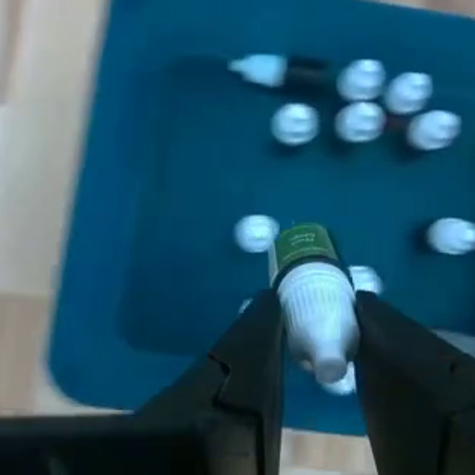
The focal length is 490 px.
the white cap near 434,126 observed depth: 24 cm
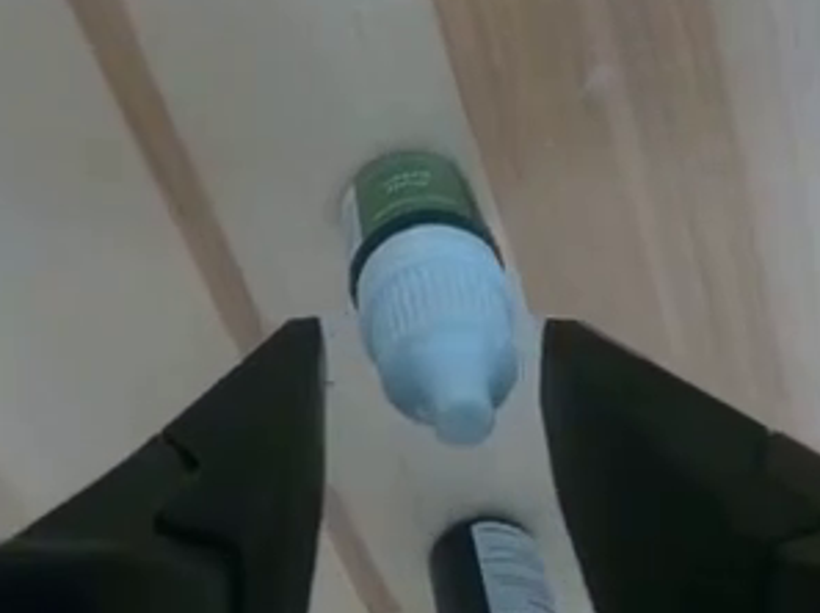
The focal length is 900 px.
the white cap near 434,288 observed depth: 11 cm
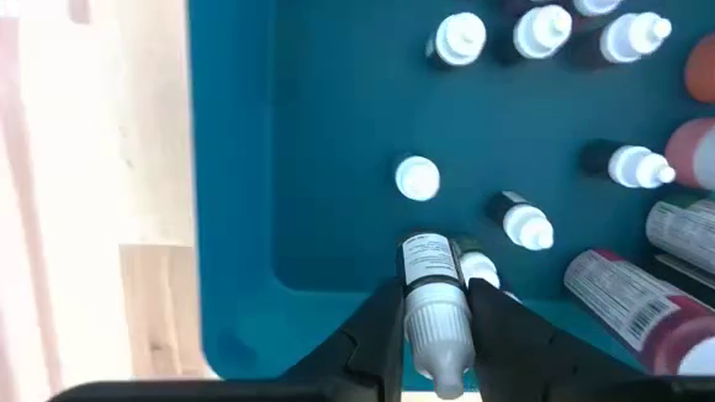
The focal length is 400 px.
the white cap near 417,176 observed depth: 16 cm
